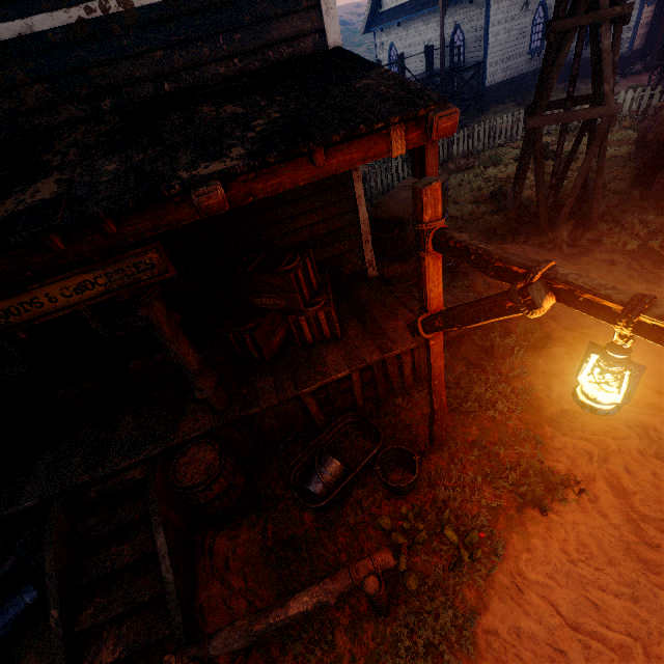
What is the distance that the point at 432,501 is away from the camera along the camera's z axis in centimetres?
392

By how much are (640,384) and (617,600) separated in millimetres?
2772

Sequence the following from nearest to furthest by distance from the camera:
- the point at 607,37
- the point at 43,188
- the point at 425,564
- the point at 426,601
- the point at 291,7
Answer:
the point at 43,188 → the point at 426,601 → the point at 425,564 → the point at 291,7 → the point at 607,37

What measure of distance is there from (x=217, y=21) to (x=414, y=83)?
7.85 ft

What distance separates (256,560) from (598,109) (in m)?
9.15

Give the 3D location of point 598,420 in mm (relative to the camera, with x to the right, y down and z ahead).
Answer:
(3369, 1123, 4203)

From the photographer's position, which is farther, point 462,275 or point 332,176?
point 462,275

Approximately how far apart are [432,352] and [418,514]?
1.97 m

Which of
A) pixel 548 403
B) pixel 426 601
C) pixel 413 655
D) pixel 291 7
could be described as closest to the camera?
pixel 413 655

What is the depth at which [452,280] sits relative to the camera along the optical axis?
6902mm

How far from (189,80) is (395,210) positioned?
3846mm

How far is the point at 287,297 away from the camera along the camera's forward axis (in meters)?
4.46

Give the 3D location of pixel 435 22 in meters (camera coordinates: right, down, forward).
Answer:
(6.07, -18.22, 19.53)

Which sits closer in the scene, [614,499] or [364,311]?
[614,499]

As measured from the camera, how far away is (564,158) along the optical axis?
35.9 ft

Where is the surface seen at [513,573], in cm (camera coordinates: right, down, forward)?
(179, 238, 327)

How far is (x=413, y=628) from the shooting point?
3.12 meters

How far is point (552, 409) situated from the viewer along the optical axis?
14.7ft

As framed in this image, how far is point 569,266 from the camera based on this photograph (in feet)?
21.4

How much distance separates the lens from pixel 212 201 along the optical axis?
241cm

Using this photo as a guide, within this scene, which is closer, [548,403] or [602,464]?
[602,464]

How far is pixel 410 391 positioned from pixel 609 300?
12.1ft

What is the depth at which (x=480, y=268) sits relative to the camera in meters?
2.17
